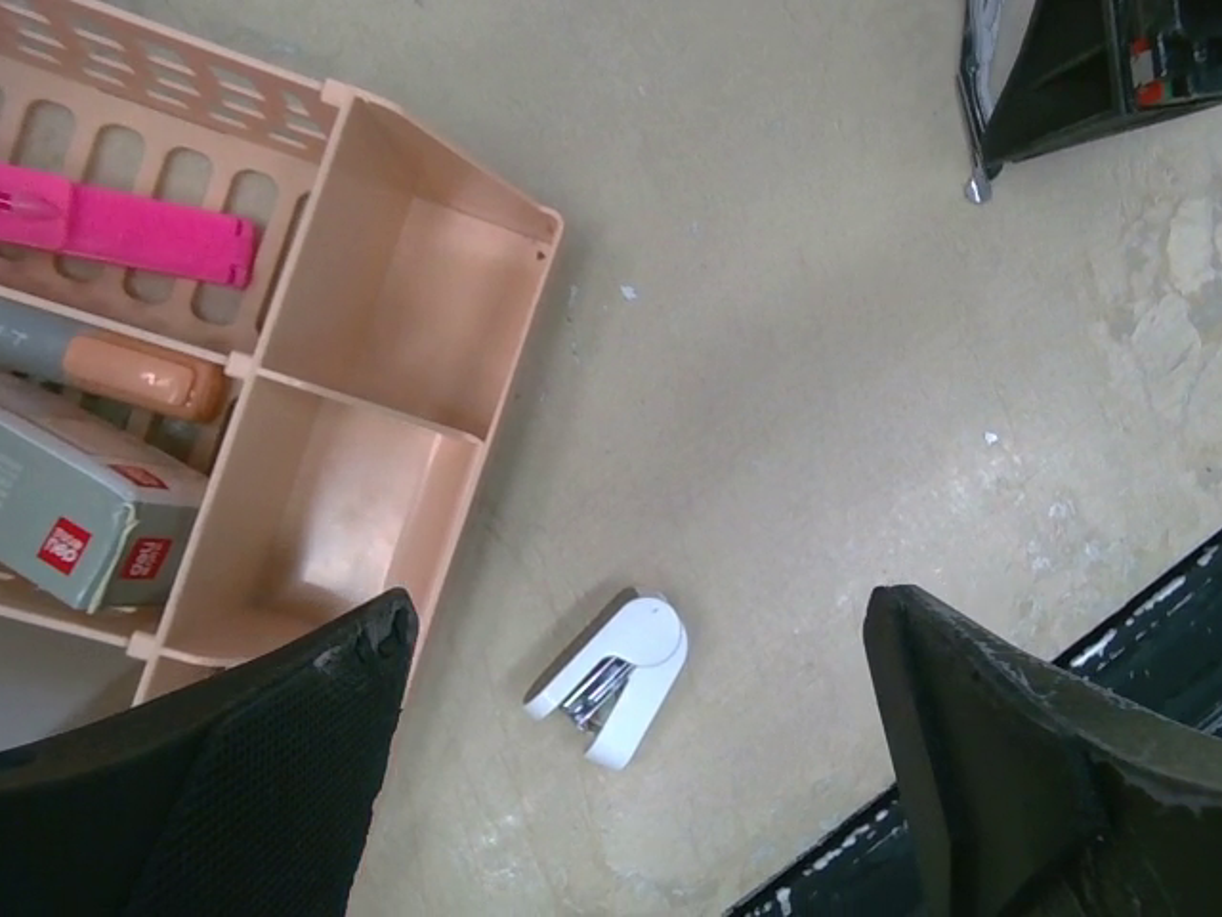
How long would the small white stapler at pixel (606, 682) be if I held it up to a ruler?
5.7 cm

Looking at this photo, what's the depth of the small white stapler at pixel (606, 682)?
30.2 cm

How distant is the grey box at pixel (54, 491) from the small white stapler at pixel (606, 682)?
17.8 cm

will need to grip the small white stapler at pixel (606, 682), how wide is it
4.0 cm

How far away does the grey box sit from the point where this was shot?
22.0 cm

